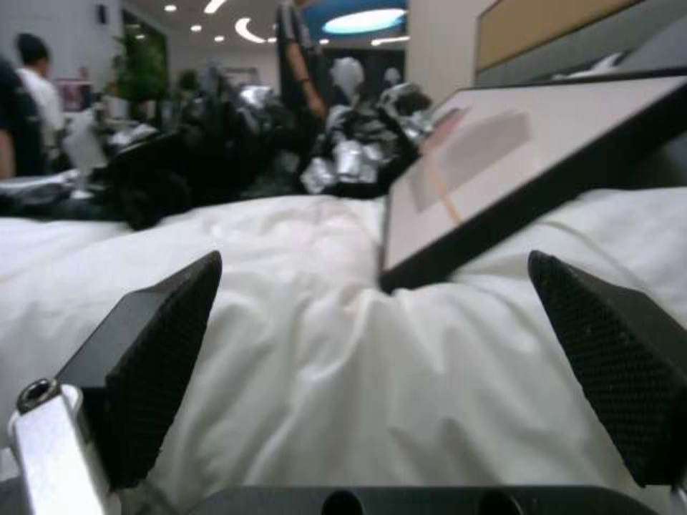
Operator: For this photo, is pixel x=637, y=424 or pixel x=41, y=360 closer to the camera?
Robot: Pixel x=637, y=424
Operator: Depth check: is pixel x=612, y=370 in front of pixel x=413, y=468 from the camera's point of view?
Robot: Yes
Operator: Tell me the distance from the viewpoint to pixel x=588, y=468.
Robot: 8.4 in
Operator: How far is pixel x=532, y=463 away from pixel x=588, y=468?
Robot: 1.3 in
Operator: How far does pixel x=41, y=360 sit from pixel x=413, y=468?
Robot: 11.1 in
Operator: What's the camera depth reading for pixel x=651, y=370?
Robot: 2.9 in
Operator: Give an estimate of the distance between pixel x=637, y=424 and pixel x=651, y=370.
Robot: 0.4 in
